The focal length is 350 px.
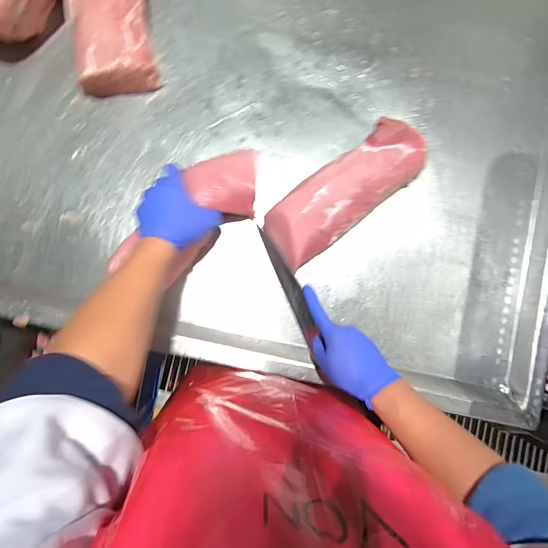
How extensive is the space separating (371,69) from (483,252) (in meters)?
0.372

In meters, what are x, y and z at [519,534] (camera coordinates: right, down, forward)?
(0.222, 0.235, 0.313)

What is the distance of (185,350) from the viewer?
0.529 m

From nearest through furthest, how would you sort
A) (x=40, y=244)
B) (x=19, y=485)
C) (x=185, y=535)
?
1. (x=185, y=535)
2. (x=19, y=485)
3. (x=40, y=244)

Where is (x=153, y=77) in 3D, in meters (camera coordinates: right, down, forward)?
(-0.198, -0.322, 0.568)

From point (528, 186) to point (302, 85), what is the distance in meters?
0.428

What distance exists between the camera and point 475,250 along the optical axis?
0.595 meters

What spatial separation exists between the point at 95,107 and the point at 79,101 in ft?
0.096

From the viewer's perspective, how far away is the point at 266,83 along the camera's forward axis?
59.7 centimetres

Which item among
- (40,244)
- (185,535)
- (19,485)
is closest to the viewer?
(185,535)

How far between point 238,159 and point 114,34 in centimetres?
28.9

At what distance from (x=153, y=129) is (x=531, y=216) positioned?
0.656 metres

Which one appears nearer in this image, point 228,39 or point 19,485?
point 19,485

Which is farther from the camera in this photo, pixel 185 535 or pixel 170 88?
pixel 170 88

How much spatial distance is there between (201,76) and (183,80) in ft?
0.103

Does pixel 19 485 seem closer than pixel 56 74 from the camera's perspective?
Yes

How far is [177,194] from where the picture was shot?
19.61 inches

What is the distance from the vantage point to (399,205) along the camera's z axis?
59.8 centimetres

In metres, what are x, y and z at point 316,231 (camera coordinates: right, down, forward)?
(0.065, -0.066, 0.533)

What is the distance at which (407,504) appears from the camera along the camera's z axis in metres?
0.247

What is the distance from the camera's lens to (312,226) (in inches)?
20.90

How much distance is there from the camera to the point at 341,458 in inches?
11.32

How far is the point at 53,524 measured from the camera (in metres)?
0.226
